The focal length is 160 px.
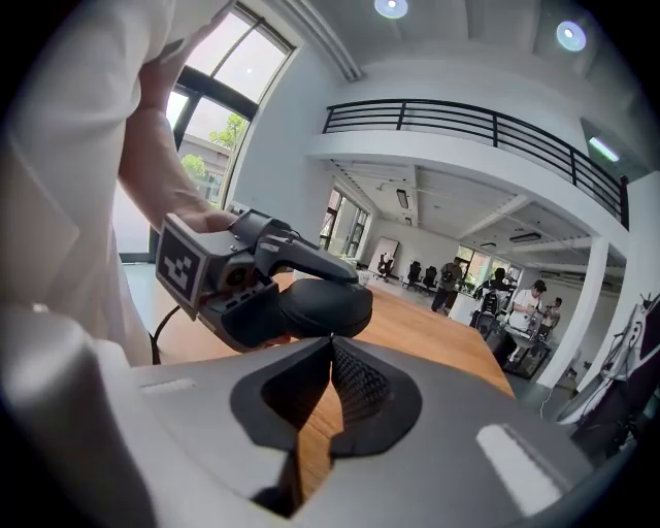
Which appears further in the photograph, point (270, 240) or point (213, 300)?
point (270, 240)

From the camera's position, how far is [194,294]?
0.295ft

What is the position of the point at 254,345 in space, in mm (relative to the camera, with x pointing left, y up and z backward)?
(69, -75, -120)

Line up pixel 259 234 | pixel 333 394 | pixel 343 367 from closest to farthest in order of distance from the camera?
pixel 343 367 → pixel 259 234 → pixel 333 394

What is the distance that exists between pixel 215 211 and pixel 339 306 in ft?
0.490

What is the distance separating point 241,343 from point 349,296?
104 mm

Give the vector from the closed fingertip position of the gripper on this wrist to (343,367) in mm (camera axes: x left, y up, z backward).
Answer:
(-14, -15, 18)

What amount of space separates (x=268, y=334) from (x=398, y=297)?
890 mm

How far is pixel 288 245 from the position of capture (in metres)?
0.149

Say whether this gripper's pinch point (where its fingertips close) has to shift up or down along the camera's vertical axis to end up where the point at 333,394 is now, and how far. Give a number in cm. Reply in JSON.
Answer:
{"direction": "down", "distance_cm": 17.6}

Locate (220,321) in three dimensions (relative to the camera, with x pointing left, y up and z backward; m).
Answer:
(0.090, -0.048, -0.105)

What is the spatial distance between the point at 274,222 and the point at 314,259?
0.058 m

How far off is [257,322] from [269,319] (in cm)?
1.3

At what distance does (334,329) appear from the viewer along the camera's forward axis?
0.109m

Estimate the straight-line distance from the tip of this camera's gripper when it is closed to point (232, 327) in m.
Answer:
0.078

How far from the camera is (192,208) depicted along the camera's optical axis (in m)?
0.116

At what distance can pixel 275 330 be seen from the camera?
0.137 metres

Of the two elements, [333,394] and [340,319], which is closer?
[340,319]

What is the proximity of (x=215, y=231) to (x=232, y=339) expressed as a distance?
0.325 ft

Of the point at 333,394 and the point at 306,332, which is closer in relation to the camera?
the point at 306,332

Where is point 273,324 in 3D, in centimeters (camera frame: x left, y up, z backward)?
(5.7, -6.1, -14.0)

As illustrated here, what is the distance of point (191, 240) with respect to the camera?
0.269 feet

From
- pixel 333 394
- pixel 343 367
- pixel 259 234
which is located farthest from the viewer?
pixel 333 394

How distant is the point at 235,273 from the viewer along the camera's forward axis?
4.33 inches

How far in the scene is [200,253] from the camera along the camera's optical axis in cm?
8.3

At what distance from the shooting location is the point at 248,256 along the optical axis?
0.393ft
